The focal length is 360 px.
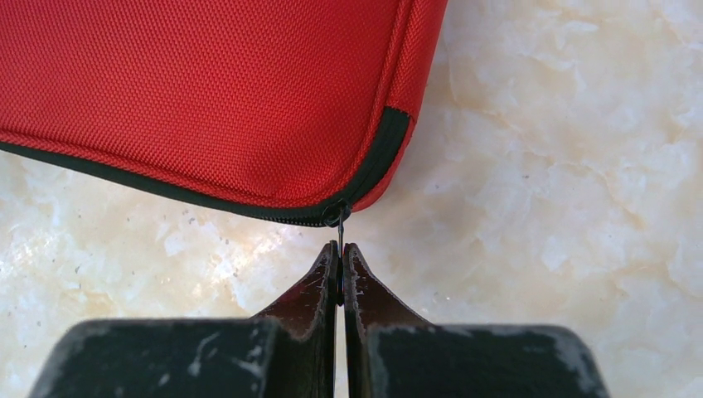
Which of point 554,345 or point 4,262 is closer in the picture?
point 554,345

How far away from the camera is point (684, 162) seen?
21.3 centimetres

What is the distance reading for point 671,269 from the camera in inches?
8.35

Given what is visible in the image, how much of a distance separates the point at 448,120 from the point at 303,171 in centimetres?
12.5

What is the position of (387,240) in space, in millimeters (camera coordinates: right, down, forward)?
(22, 24, 226)

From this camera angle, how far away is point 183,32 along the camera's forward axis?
5.25 inches

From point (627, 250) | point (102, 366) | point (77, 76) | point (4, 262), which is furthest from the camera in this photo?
point (4, 262)

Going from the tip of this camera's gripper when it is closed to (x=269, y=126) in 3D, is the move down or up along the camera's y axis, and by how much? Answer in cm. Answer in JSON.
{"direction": "up", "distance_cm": 4.8}

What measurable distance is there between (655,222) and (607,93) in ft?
0.274

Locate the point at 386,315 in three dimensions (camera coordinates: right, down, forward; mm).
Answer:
(8, 25, 78)

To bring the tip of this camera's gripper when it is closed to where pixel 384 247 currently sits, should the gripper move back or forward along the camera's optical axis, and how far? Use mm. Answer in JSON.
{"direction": "forward", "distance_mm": 77}

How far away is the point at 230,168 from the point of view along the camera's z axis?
0.442 feet

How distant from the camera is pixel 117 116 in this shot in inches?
5.29

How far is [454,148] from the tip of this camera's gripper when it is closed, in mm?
115

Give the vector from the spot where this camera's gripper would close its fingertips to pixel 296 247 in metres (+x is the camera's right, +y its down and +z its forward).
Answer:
(-0.032, 0.009, 0.081)

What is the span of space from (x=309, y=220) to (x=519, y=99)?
161 mm

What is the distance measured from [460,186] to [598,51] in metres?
0.118

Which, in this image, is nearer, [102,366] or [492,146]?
[102,366]

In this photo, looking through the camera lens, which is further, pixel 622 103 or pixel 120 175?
pixel 622 103

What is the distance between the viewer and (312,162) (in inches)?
5.35

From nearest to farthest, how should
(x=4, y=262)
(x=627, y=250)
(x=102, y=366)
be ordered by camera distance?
1. (x=102, y=366)
2. (x=627, y=250)
3. (x=4, y=262)

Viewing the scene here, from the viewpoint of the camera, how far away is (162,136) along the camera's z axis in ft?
0.442

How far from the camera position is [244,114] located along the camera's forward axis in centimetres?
13.4

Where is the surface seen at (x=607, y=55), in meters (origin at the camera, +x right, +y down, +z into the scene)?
(0.157, -0.089, 0.218)

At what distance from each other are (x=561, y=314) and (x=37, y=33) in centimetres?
29.3

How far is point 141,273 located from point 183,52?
6.58 inches

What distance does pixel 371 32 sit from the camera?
13.8cm
